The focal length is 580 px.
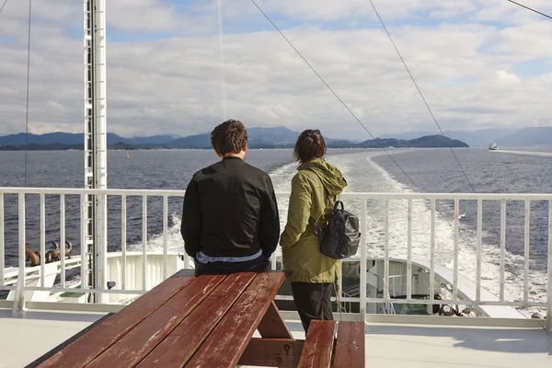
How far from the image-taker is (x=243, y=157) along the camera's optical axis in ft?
10.2

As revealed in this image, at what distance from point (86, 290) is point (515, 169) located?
7393 cm

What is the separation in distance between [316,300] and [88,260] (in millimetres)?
5377

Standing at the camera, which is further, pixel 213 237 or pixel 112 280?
pixel 112 280

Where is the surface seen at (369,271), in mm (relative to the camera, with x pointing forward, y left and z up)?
(14562, -2351, -2212)

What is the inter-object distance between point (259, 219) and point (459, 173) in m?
64.8

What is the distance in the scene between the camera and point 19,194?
15.9 feet

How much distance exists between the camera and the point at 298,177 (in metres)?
3.25

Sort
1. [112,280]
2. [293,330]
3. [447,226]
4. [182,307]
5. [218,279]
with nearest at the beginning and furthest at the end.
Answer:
1. [182,307]
2. [218,279]
3. [293,330]
4. [112,280]
5. [447,226]

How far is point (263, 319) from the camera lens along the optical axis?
3.29 meters

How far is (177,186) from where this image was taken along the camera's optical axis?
186ft

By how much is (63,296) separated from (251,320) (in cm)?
1178

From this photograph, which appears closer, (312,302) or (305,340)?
(305,340)

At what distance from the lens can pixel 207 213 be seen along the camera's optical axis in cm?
299

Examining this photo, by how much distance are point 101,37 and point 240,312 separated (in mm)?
5960

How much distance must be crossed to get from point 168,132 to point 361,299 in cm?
7254

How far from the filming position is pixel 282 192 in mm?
4684

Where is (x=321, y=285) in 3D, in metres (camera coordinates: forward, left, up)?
(3.46, -0.27, -0.61)

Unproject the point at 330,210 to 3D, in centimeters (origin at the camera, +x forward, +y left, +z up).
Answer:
(347, -33, -16)

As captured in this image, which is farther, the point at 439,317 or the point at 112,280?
the point at 112,280

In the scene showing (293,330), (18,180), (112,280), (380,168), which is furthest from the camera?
(18,180)

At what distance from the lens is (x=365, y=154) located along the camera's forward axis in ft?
253

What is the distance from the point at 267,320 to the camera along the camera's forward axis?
3.27 m
